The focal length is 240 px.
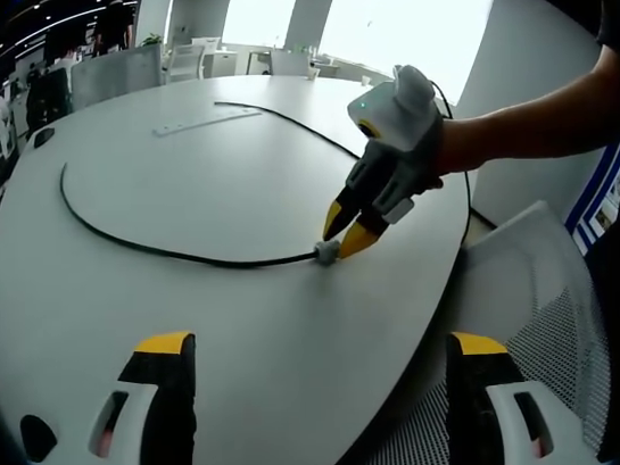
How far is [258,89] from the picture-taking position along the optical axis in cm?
83.8

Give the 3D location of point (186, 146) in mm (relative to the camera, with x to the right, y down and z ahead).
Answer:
(-240, -165, 399)

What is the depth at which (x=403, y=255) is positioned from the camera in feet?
1.009

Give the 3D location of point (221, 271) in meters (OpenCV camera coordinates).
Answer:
(-0.091, 0.039, 0.232)

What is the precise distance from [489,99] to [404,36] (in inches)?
44.58

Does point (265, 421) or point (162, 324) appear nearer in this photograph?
point (265, 421)

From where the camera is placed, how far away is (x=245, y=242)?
0.872 feet

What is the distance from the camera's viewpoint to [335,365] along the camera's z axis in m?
0.186

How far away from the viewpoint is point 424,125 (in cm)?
18.1

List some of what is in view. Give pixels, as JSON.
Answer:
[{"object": "long black cable", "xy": [180, 255]}, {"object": "small pale cable gland", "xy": [324, 252]}]

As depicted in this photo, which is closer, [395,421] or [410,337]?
[395,421]

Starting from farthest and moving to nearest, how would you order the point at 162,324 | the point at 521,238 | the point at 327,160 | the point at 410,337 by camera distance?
the point at 327,160
the point at 521,238
the point at 410,337
the point at 162,324

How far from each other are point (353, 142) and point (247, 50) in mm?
3859

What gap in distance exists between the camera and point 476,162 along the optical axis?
0.205 m

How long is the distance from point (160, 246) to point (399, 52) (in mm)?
2861

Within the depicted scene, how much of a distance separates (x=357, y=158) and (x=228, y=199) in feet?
1.009

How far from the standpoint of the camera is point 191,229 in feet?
0.857

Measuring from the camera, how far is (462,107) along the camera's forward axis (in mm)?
1804
